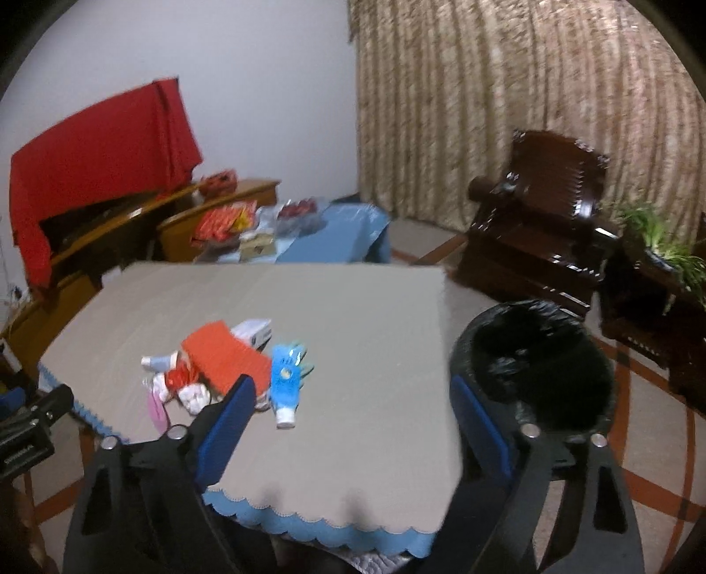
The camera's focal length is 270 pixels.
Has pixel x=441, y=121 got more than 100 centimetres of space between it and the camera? Yes.
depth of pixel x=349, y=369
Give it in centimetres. 45.1 centimetres.
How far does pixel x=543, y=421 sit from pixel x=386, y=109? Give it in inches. 102.5 inches.
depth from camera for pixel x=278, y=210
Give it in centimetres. 97.5 centimetres.
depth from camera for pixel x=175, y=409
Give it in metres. 0.377 metres.
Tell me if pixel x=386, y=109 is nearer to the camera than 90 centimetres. No.
